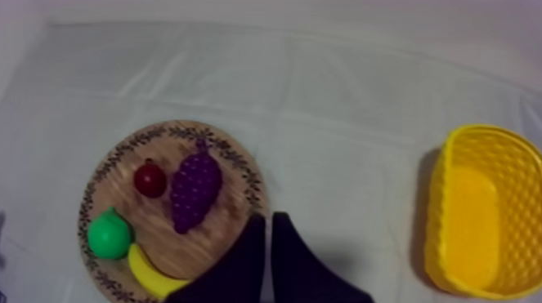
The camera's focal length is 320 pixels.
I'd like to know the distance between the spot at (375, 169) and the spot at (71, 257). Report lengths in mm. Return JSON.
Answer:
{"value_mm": 491}
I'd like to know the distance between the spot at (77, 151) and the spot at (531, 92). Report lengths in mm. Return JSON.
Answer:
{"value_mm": 903}
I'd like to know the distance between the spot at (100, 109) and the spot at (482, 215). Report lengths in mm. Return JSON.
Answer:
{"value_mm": 679}
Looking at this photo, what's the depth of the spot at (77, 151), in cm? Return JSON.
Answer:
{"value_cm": 49.8}
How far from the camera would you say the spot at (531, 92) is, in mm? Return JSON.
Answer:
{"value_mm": 491}
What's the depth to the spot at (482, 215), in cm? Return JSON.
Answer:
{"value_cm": 39.6}
